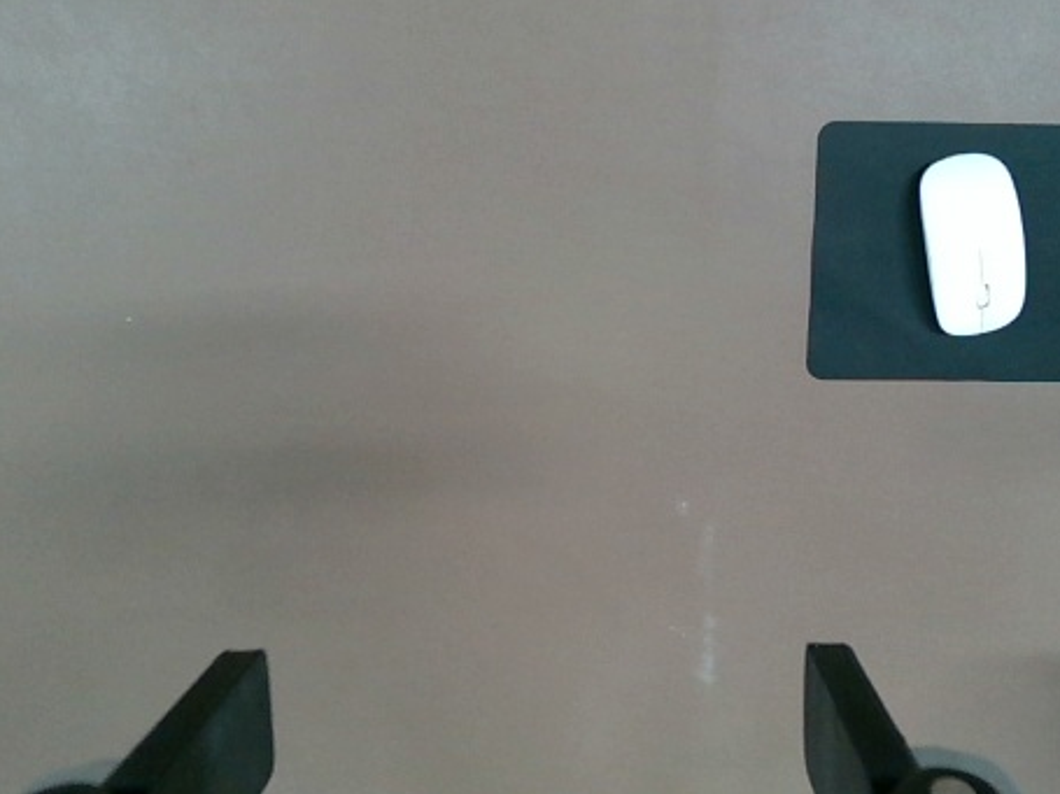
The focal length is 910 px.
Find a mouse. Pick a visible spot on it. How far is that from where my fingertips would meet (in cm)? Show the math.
Where the fingertips would meet: at (542, 663), depth ≈ 16.4 cm
Mouse: at (967, 189), depth ≈ 54.0 cm
Forward = object depth - fingertip depth = 54.0 - 16.4 = 37.6 cm
Right of the fingertips ≈ 23.2 cm
Down from the fingertips ≈ -14.2 cm
Total distance = sqrt(forward^2 + right^2 + down^2) = sqrt(37.6^2 + 23.2^2 + (-14.2)^2) = 46.4 cm
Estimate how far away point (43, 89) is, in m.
0.539
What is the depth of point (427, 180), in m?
0.550
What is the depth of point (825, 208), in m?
0.555
